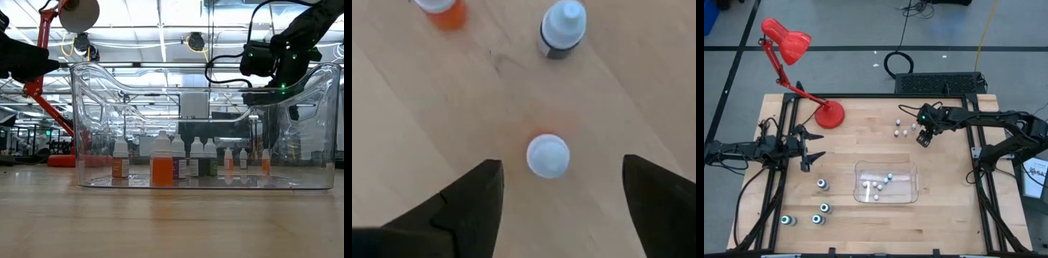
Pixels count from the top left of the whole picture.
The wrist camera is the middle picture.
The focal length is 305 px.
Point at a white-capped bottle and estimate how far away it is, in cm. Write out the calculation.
Location: (548, 155)
Edge pixels: (526, 155), (570, 155)
Size in pixels = 570 − 526 = 44 px
Real size ≈ 1.6 cm
Depth = focal length × real size / size in pixels = 305 × 1.6 / 44 = 11.1 cm
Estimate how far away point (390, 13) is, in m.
0.148
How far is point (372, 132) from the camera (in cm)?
14.7
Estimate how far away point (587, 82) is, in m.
0.152
